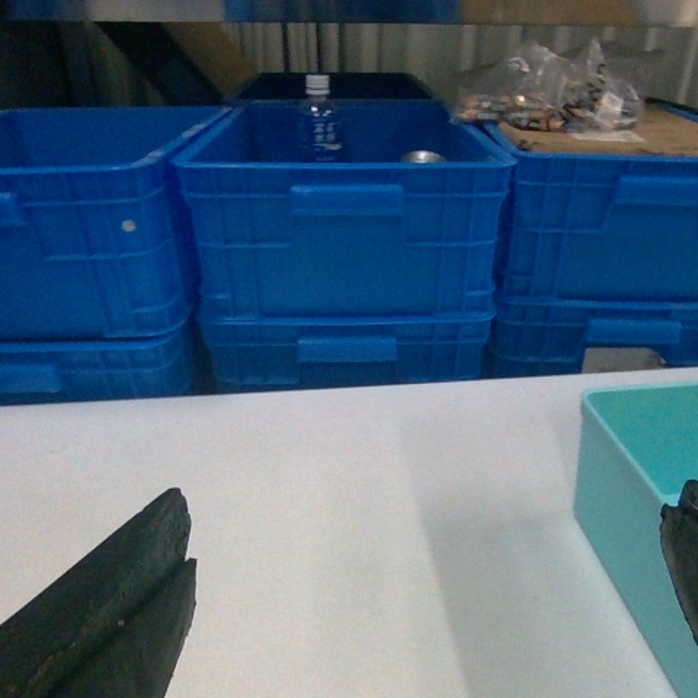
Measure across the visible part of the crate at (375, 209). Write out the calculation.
Actual size ≈ 29.0 cm
Edge pixels: (193, 211), (499, 208)
Size in the image = sqrt((499 - 193)^2 + (211 - 208)^2) = 306 px
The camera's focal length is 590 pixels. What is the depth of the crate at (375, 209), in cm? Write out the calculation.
Depth = focal length * actual size / size in the image = 590 * 29.0 / 306 = 55.9 cm
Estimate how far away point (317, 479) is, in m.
0.475
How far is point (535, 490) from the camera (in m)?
0.461
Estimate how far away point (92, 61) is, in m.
1.082
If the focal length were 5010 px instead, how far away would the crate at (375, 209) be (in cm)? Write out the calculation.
Depth = focal length * actual size / size in the image = 5010 * 29.0 / 306 = 474.8 cm
